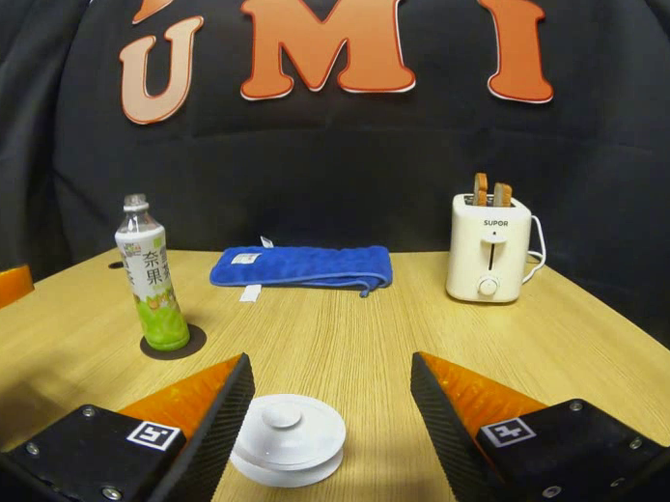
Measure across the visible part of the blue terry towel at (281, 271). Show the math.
Physical span ≈ 35.9 cm
Endpoints: (211, 271), (391, 271)
Span in pixels = 391 - 211 = 180 px
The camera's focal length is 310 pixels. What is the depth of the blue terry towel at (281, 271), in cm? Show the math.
Depth = focal length · physical span / span in pixels = 310 · 35.9 / 180 = 61.8 cm
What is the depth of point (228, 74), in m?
0.64
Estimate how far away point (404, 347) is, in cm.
34.9
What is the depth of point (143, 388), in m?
0.25
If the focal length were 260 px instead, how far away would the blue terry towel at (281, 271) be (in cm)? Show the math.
Depth = focal length · physical span / span in pixels = 260 · 35.9 / 180 = 51.9 cm
